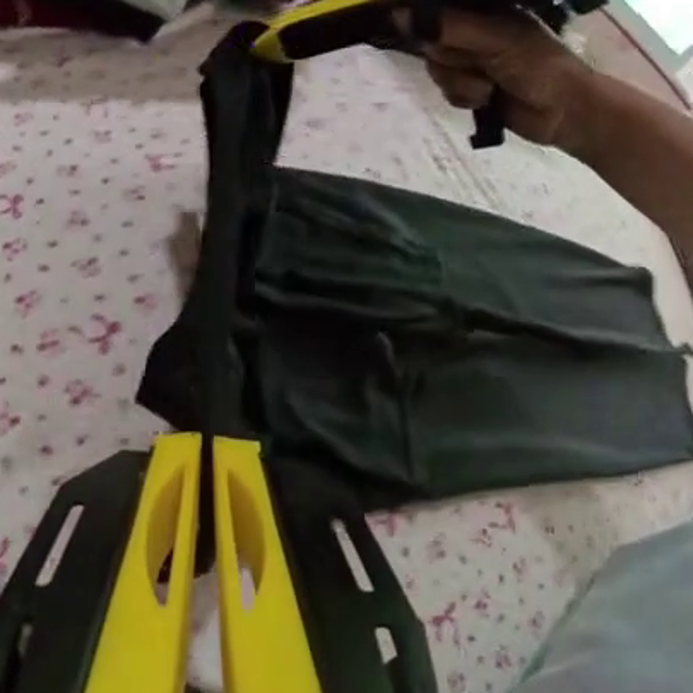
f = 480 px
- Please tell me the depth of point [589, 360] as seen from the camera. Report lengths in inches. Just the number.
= 19.9
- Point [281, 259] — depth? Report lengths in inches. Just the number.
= 13.8
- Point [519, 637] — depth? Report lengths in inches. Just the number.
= 12.8
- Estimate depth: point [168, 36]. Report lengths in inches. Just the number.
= 17.6
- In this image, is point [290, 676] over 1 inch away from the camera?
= yes
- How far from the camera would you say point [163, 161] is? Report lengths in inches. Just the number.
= 14.0
